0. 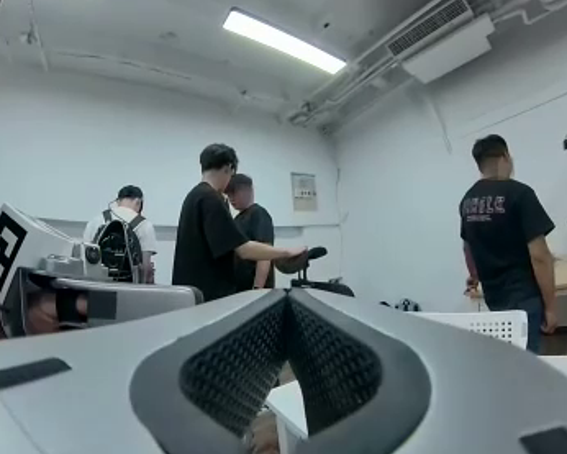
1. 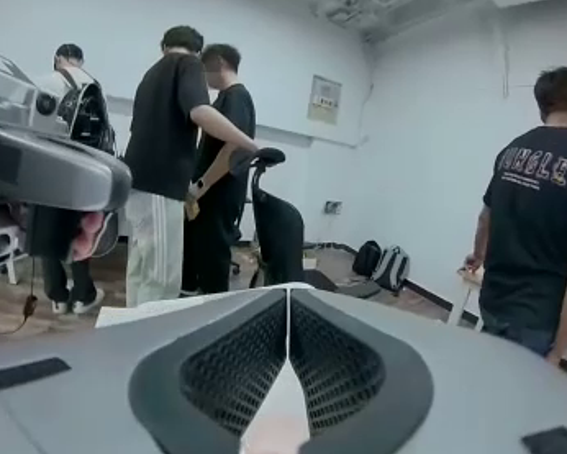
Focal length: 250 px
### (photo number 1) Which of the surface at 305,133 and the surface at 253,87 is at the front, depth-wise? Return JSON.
{"result": "surface at 253,87"}

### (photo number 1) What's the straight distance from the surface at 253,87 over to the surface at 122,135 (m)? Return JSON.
{"result_m": 1.45}

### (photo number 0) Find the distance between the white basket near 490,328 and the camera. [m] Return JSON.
{"result_m": 0.52}

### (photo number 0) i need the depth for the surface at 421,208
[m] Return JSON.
{"result_m": 2.84}

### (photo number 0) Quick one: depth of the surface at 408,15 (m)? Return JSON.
{"result_m": 1.92}

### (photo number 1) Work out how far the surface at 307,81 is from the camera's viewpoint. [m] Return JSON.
{"result_m": 2.60}

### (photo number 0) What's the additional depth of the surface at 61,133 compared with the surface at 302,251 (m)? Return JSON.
{"result_m": 0.61}

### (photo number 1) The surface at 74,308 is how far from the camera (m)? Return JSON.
{"result_m": 1.35}

